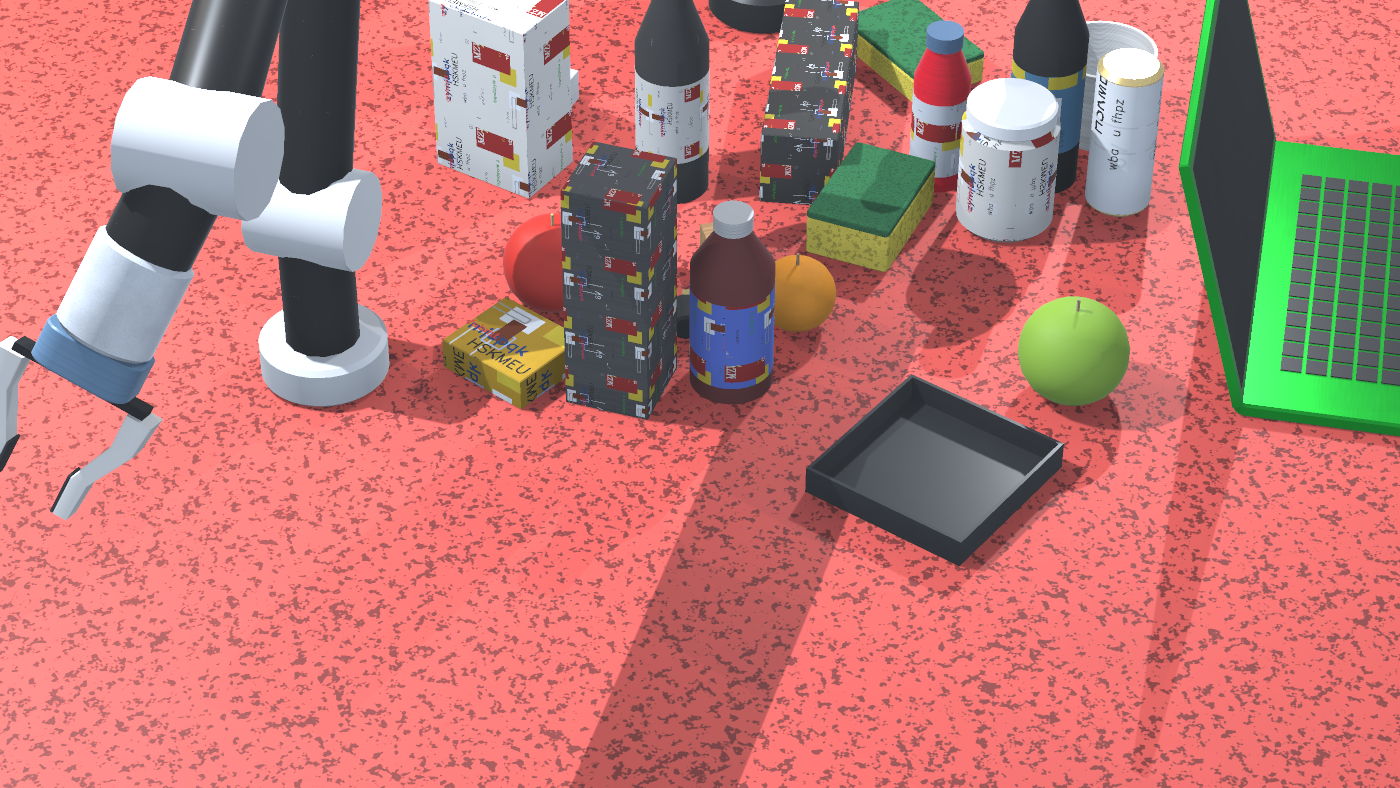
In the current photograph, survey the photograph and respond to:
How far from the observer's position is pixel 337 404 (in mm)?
2471

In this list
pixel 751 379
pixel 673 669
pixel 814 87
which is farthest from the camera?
pixel 814 87

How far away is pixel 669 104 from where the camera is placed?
2.618m

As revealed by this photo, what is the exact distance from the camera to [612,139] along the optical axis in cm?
275.1

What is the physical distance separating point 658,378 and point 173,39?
659 millimetres

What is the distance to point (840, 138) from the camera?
8.759 ft

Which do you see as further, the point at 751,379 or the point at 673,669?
the point at 751,379

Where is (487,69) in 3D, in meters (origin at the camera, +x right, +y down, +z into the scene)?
(-0.170, -0.260, 2.627)

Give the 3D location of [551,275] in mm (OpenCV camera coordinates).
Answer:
(-114, -91, 2518)

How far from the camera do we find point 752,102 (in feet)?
9.171

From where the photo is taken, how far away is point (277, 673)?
2.250 meters

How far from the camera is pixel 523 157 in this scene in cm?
266.0

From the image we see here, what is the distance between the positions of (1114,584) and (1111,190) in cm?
44.4

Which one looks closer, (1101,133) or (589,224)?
(589,224)

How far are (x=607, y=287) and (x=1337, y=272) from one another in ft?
1.984

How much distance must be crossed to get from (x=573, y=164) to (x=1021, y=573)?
60.4 centimetres

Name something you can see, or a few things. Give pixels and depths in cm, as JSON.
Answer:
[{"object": "tray", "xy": [934, 469], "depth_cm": 241.6}, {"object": "sponge", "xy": [870, 206], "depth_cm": 260.8}]

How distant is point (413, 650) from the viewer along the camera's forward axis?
7.442 ft
